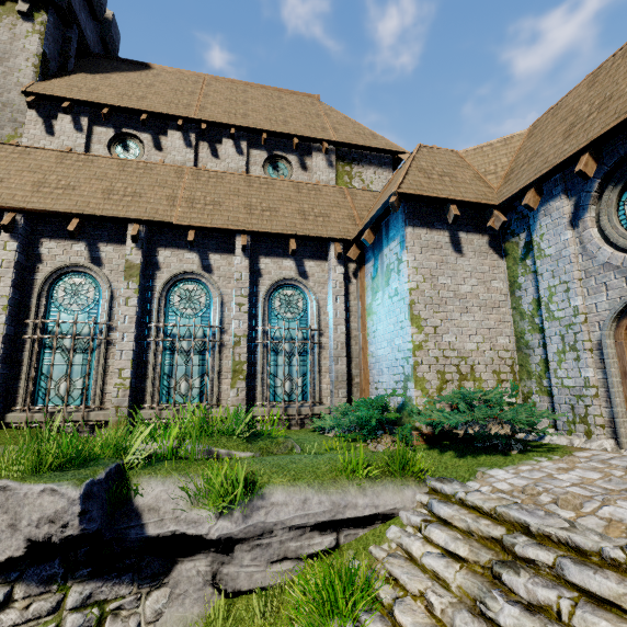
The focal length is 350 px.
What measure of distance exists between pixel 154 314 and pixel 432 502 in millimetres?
8428

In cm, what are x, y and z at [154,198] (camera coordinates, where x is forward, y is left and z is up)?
(1097, 496, 356)

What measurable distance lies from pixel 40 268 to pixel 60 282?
0.62 meters

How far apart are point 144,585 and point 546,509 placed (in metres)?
5.74

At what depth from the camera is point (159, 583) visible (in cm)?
518

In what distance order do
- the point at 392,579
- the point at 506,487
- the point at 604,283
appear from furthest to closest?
the point at 604,283 > the point at 506,487 > the point at 392,579

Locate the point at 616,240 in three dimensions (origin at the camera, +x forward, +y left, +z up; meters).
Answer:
(6.88, -5.94, 1.43)

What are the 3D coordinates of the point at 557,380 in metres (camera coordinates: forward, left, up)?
(7.75, -5.41, -1.50)

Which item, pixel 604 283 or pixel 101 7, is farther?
pixel 101 7

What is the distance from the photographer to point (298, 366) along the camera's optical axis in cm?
1088

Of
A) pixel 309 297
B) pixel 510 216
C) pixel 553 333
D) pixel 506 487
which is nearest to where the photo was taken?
pixel 506 487

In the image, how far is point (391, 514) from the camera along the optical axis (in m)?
5.70

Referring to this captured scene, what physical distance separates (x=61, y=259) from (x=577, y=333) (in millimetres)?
12964

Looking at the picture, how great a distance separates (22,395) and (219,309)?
5.32m

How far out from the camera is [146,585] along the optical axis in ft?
16.6

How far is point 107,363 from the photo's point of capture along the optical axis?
378 inches

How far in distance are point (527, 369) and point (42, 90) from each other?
1892cm

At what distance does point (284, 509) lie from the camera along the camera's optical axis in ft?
17.0

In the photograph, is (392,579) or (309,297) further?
(309,297)

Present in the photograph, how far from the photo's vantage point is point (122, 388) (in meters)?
9.16

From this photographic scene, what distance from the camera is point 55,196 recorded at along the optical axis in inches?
396

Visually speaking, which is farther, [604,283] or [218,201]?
[218,201]

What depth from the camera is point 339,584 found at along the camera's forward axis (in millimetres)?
4391
